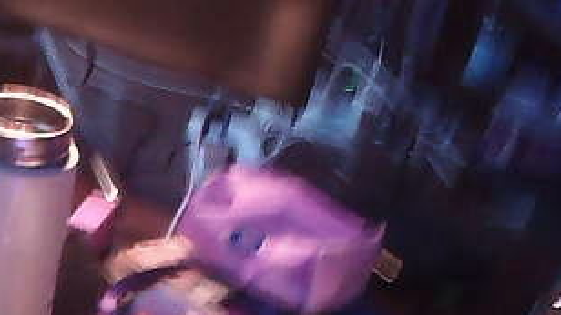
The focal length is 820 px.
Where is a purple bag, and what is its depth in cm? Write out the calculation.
Position in the image: (266, 232)
Endpoints: (192, 198), (366, 278)
Span in the image = √((366 - 192)² + (278 - 198)²) = 192 px
Physical span ≈ 15.0 cm
Depth = focal length × physical span / span in the image = 820 × 15.0 / 192 = 64.1 cm
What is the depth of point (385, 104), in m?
1.077
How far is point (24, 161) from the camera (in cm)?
42.8
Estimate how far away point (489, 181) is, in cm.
103.0
